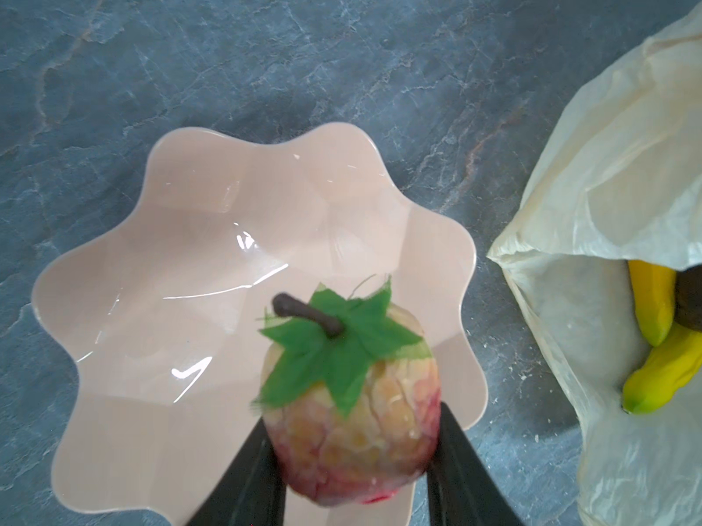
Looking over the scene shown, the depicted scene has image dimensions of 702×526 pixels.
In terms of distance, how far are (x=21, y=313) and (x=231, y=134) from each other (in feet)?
0.607

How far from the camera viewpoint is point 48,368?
0.689ft

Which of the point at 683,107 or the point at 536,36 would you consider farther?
the point at 536,36

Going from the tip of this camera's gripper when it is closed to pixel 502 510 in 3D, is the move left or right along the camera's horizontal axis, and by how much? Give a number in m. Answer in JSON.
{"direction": "right", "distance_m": 0.029}

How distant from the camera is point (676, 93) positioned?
0.128 m

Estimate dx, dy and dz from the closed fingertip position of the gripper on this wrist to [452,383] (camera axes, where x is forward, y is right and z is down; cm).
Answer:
(10.2, 6.7, 2.7)

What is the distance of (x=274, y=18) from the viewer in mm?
228

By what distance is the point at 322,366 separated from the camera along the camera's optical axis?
0.070 metres

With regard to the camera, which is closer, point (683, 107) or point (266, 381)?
point (266, 381)

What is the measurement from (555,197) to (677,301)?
0.214 metres

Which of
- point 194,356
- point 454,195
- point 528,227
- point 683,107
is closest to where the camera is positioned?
point 683,107

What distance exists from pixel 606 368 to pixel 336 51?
0.367m

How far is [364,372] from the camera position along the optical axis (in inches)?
2.66

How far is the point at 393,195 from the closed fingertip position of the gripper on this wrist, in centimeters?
13.5

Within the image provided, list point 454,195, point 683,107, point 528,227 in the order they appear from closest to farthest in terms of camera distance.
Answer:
point 683,107 → point 528,227 → point 454,195

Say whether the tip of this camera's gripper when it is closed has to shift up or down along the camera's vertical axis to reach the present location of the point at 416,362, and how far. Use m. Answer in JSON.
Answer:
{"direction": "up", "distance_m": 0.026}

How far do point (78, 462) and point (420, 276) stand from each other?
0.711 ft

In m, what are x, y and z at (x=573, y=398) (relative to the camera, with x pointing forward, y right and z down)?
(0.231, 0.175, 0.100)

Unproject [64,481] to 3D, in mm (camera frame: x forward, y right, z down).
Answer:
(152, -143, 102)

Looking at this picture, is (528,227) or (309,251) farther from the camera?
(309,251)

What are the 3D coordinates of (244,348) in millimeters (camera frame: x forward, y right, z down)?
(222, -79, 59)

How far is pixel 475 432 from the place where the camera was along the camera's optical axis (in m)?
0.262

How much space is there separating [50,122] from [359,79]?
8.89 inches

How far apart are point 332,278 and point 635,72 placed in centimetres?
20.2

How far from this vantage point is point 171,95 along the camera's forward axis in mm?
218

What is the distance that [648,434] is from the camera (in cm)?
26.2

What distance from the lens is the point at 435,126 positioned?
251 millimetres
